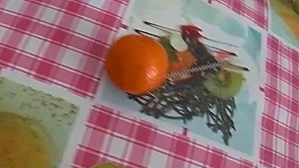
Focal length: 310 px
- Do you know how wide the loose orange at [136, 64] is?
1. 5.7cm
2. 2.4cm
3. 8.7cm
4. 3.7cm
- 4
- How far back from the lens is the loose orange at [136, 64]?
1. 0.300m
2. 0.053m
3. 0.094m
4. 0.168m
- 4
